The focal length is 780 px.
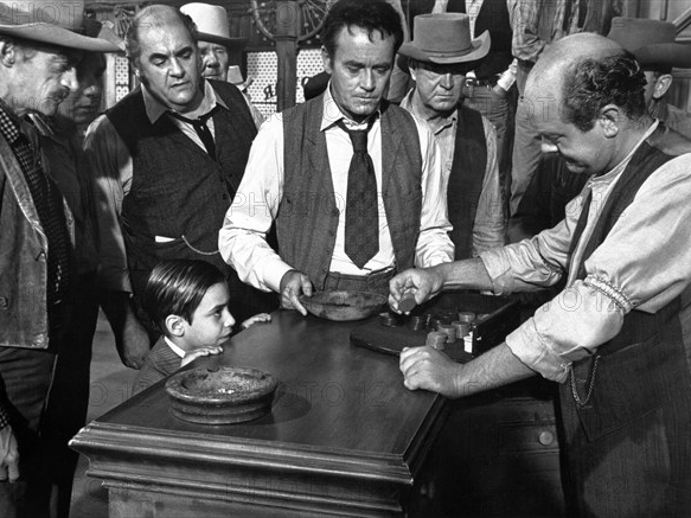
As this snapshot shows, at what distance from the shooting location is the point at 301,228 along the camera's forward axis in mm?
3193

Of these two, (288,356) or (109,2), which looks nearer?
(288,356)

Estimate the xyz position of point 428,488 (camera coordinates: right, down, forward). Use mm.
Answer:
(255, 706, 2405)

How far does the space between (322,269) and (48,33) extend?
133cm

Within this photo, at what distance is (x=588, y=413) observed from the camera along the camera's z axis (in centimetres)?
215

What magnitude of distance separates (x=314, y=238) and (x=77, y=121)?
117 centimetres

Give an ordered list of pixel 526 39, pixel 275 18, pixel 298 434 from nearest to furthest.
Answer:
pixel 298 434 < pixel 526 39 < pixel 275 18

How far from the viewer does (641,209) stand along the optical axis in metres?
1.98

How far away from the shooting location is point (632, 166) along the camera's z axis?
2.09 meters

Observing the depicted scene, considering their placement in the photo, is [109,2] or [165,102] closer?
[165,102]

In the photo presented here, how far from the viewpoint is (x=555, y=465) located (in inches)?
115

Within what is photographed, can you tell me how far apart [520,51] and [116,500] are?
4.37 metres

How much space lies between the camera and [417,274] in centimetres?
280

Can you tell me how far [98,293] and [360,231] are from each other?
118 centimetres

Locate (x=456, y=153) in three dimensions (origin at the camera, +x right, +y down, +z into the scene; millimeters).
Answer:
(580, -549, 4076)

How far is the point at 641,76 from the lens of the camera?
2146 millimetres

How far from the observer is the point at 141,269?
145 inches

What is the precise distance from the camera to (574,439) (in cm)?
224

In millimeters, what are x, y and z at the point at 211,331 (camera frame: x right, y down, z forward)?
(-493, 266, 2883)

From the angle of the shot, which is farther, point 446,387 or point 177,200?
point 177,200

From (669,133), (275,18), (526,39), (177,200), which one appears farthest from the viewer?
(275,18)

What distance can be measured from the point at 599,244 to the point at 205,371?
3.61ft

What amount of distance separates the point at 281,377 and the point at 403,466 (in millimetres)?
603
